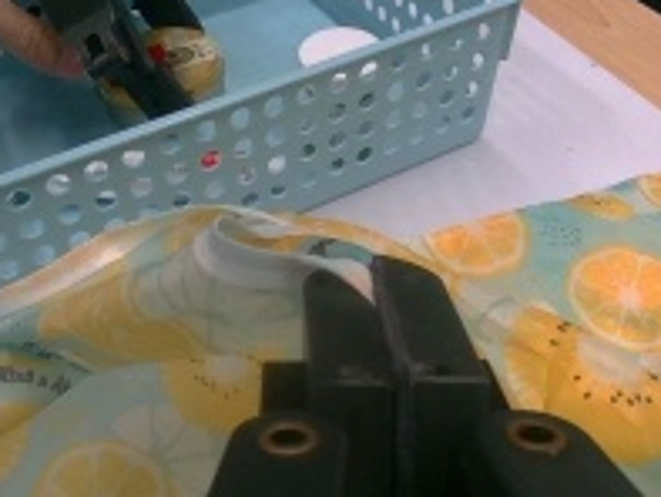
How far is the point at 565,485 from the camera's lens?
0.217 ft

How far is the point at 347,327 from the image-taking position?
0.096 metres

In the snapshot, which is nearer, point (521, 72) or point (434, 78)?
point (434, 78)

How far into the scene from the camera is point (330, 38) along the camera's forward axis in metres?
0.348

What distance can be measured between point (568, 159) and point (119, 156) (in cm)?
22.3

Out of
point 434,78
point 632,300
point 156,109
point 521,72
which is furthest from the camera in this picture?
point 521,72

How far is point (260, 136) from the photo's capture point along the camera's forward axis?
29.8 centimetres

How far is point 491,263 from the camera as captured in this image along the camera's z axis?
0.311 metres

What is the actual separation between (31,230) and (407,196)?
0.172 meters

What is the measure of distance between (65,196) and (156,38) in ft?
0.575

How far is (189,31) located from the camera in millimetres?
417

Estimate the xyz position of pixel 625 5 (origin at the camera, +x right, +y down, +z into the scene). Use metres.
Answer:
(0.201, -0.166, 0.512)

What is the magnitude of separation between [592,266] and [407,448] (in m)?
0.253

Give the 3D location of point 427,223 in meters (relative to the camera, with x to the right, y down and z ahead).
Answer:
(0.045, -0.011, 0.342)

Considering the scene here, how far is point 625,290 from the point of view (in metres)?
0.306

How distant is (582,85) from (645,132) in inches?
1.91

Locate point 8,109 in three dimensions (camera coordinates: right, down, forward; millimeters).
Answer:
(-184, -79, 411)

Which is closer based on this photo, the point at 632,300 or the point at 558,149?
the point at 632,300

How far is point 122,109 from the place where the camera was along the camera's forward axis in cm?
38.1

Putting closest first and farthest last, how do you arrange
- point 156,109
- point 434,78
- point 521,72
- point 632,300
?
1. point 632,300
2. point 434,78
3. point 156,109
4. point 521,72

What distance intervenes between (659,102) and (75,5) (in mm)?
322

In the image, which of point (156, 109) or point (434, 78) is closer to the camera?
point (434, 78)

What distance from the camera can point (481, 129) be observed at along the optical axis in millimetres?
375
